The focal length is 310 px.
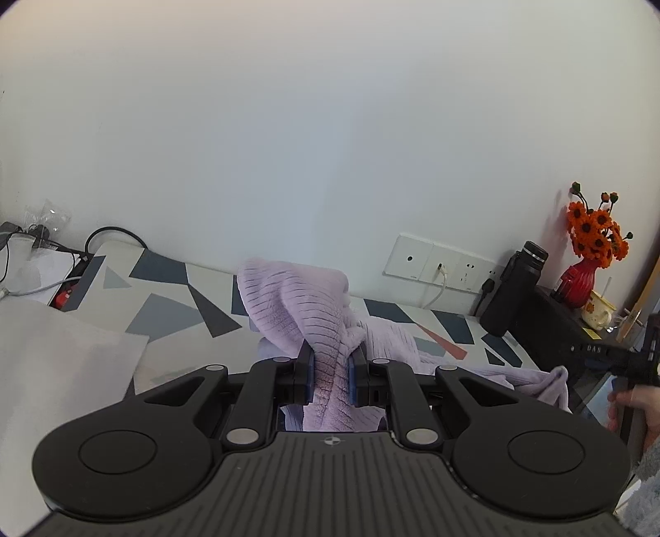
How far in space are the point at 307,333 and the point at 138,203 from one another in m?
0.481

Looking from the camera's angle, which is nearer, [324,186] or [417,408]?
[417,408]

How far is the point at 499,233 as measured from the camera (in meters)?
0.639

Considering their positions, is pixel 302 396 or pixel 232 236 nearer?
pixel 302 396

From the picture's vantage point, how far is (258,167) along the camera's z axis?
0.471 meters

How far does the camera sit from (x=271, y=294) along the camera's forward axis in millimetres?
136

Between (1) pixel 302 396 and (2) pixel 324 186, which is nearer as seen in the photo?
(1) pixel 302 396

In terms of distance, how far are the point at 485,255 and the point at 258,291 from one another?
659 millimetres

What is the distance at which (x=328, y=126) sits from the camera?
461 mm

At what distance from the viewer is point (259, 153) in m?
0.460

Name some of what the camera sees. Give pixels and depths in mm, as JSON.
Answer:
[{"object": "patterned tabletop", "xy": [173, 306], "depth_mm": 418}, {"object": "lilac garment", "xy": [305, 302], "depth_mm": 127}]

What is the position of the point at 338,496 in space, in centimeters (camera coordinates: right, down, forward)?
(0.1, 4.0, 4.4)

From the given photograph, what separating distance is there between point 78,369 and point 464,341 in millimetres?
674

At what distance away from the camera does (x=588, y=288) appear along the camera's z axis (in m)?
0.617

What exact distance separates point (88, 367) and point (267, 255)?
1.185 ft

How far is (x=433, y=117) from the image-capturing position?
483 mm

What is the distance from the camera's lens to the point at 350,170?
50.6 centimetres

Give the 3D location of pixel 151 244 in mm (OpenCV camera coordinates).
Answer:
(-325, -49, 486)
